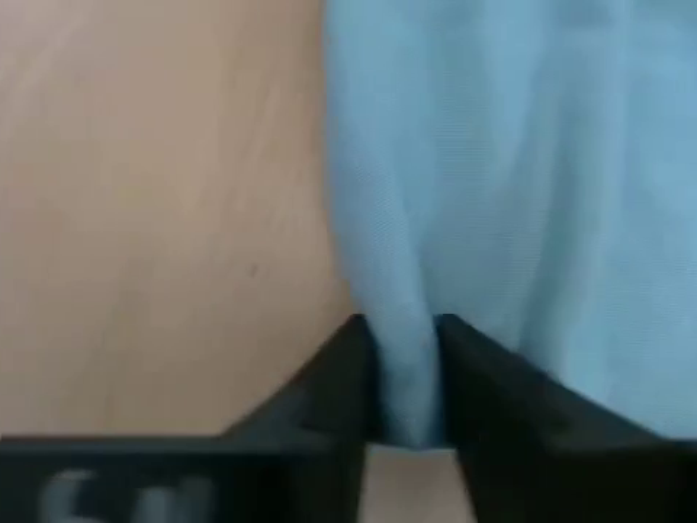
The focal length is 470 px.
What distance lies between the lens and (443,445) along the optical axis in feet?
0.294

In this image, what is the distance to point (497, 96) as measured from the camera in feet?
0.359

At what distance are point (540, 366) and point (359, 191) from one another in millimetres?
55

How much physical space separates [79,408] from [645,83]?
0.477ft

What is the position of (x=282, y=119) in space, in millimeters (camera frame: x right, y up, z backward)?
(-14, 30, -101)

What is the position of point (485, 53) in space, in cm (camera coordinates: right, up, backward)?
(3.2, 4.8, -11.0)

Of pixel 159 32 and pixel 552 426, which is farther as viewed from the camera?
pixel 159 32

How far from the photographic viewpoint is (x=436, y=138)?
0.108 m

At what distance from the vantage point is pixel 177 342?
0.096m

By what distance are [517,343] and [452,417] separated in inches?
1.08

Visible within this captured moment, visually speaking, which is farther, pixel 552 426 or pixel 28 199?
pixel 28 199

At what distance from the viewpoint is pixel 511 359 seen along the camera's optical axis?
0.079 m

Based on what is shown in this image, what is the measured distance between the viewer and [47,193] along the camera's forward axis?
0.095 metres

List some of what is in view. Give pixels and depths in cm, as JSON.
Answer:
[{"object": "towel", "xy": [404, 342], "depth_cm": 9.3}]

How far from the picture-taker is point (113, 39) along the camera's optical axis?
0.323 feet

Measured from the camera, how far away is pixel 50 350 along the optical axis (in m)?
0.093

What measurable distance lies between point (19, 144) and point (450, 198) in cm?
9.1
